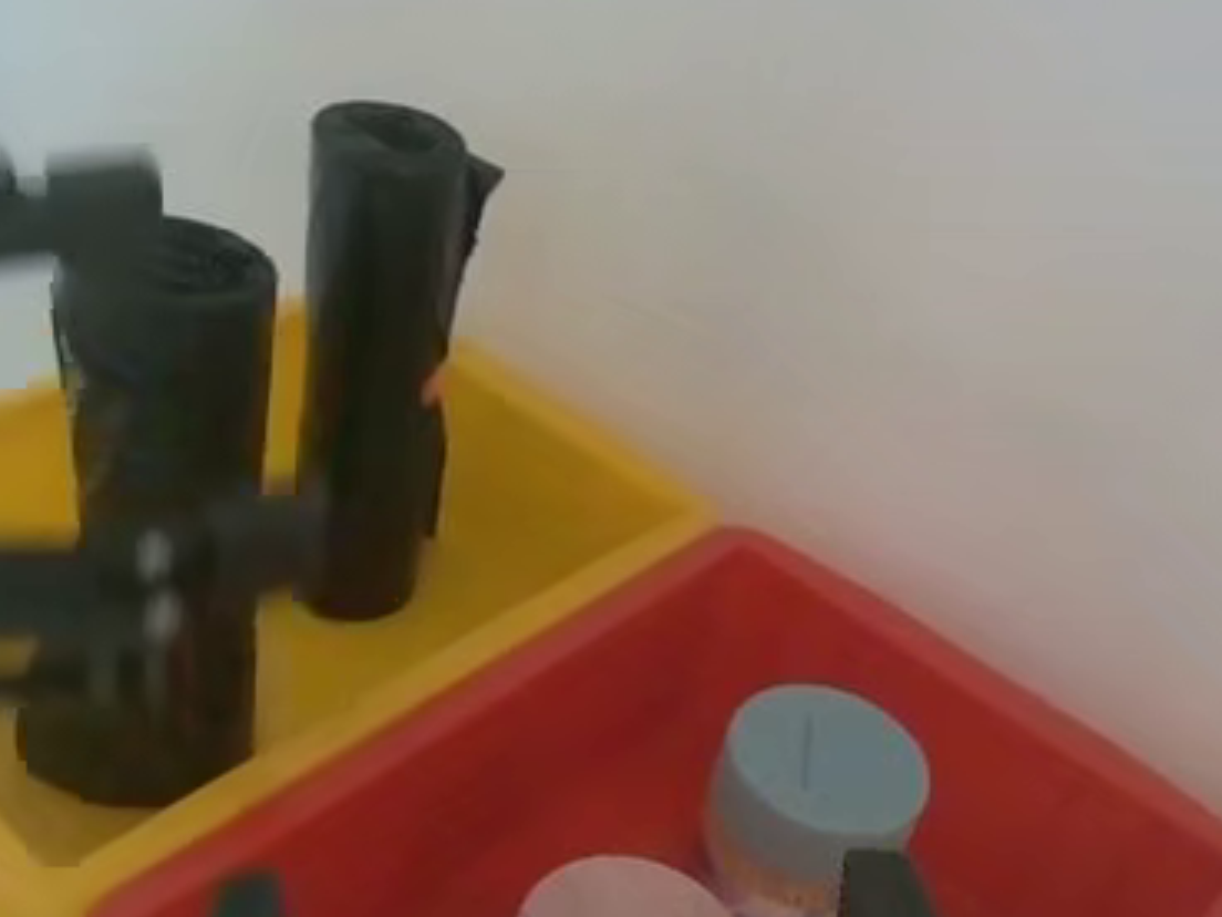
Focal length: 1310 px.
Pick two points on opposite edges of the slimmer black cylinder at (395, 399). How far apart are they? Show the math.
True size ≈ 16.0 cm
Opposite edges: (387, 611), (407, 107)
Size in pixels = √((407 − 387)² + (611 − 107)²) = 504 px
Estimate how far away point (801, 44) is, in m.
0.359
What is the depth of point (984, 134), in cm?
33.6
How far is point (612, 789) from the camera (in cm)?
40.1
